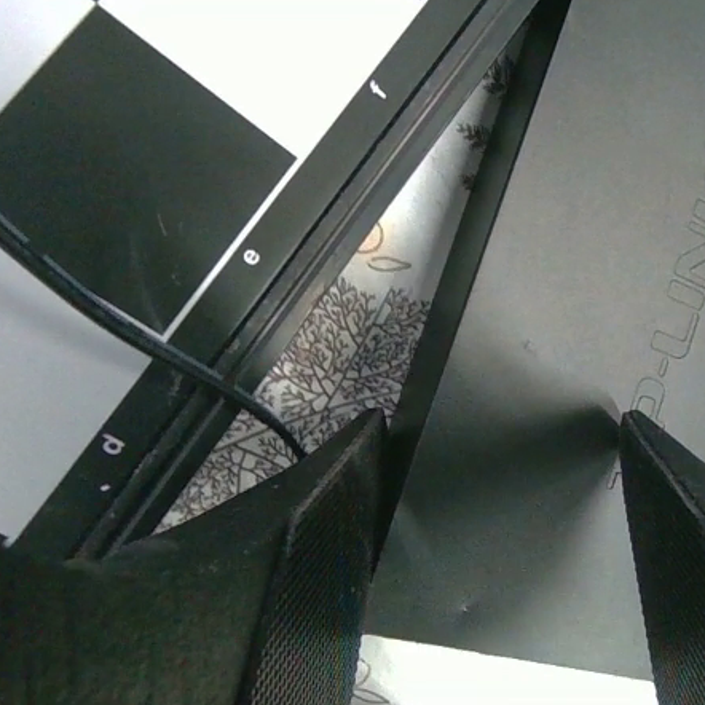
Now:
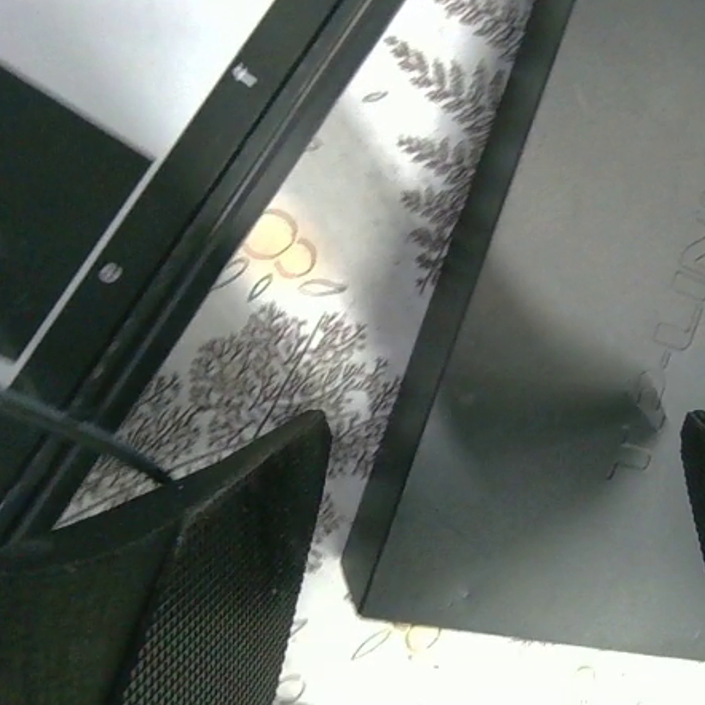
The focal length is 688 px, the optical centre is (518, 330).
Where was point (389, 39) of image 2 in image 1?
hidden
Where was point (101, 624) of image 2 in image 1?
on the gripper
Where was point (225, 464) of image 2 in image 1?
on the gripper
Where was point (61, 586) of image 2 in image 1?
on the gripper
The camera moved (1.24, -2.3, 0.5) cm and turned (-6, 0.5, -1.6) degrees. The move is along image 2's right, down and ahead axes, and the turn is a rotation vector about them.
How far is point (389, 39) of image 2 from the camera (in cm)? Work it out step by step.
Match in image 1: hidden, so can't triangulate
Depth by eye ~ 14.6 cm
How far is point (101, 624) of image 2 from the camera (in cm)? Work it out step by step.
Match in image 1: it moves with the camera, so can't triangulate
Depth by eye ~ 6.6 cm
